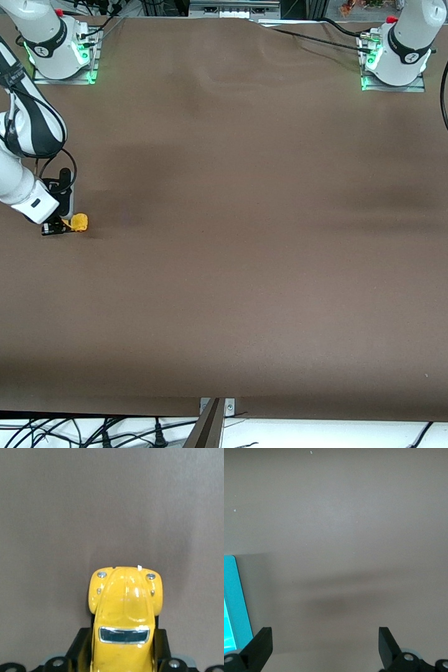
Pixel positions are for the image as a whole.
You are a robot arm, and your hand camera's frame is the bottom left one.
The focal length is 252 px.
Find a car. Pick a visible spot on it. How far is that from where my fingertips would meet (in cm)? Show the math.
Where the fingertips would meet: at (123, 643), depth ~ 16.4 cm
Car: at (124, 635), depth ~ 14.2 cm
Forward = object depth - fingertip depth = 14.2 - 16.4 = -2.2 cm
Right of the fingertips ~ 0.2 cm
Down from the fingertips ~ -1.2 cm
Total distance = sqrt(forward**2 + right**2 + down**2) = sqrt((-2.2)**2 + 0.2**2 + (-1.2)**2) = 2.5 cm
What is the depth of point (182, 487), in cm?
17.6
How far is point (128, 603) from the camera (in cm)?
14.8
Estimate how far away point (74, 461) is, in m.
0.17
